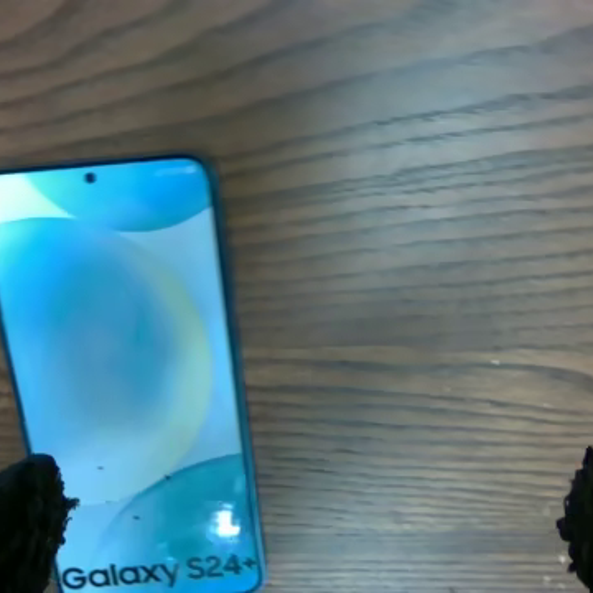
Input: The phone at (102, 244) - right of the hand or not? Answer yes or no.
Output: No
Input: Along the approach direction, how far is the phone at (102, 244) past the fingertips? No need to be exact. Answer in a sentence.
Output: To be level with the phone at (102, 244), the gripper must still advance 3 in.
